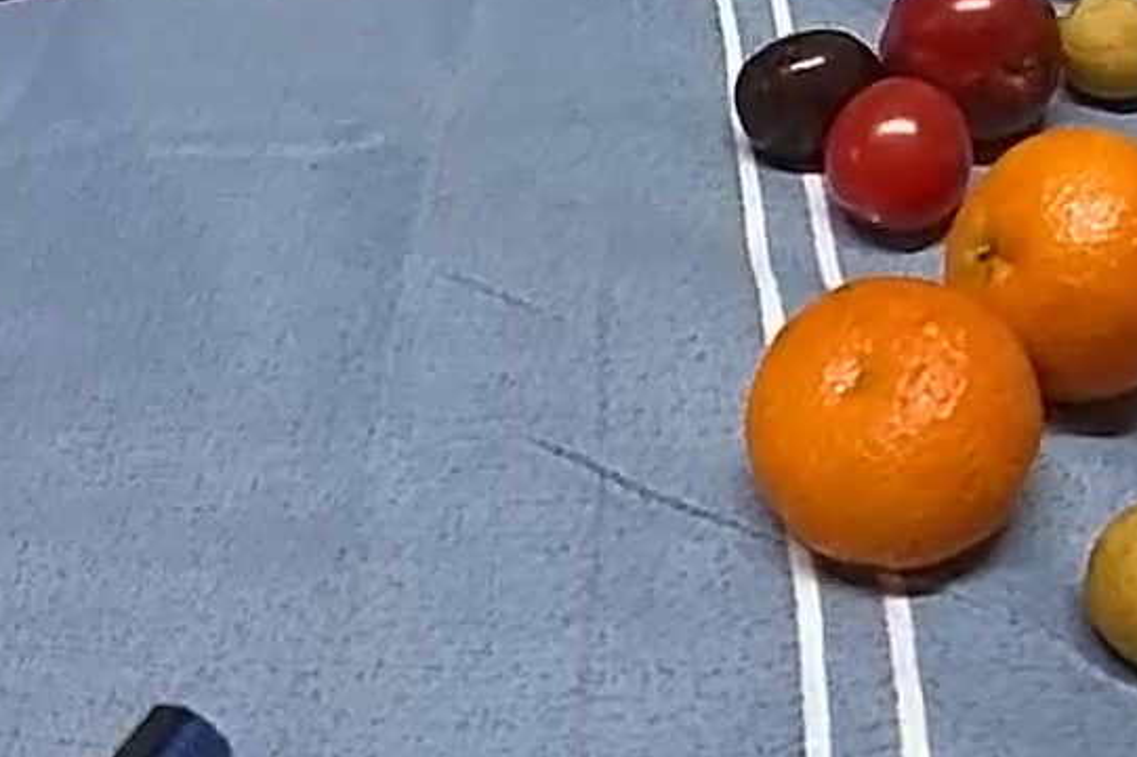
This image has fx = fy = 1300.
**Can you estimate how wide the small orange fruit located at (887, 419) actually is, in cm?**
around 4.3cm

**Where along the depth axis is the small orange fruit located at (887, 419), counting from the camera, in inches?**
around 7.1in

